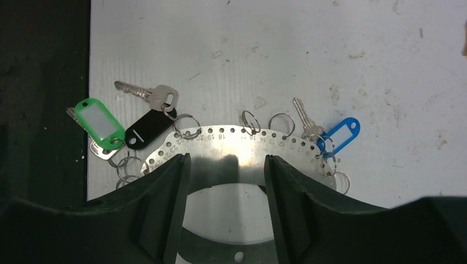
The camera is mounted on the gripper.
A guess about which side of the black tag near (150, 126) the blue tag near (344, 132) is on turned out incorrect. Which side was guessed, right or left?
Left.

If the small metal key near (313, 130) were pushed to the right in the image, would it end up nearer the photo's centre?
No.

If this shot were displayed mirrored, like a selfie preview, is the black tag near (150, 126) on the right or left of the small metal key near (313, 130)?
Right.

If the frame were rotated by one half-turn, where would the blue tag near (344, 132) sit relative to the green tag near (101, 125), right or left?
Left.

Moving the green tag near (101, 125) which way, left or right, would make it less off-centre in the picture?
Right.

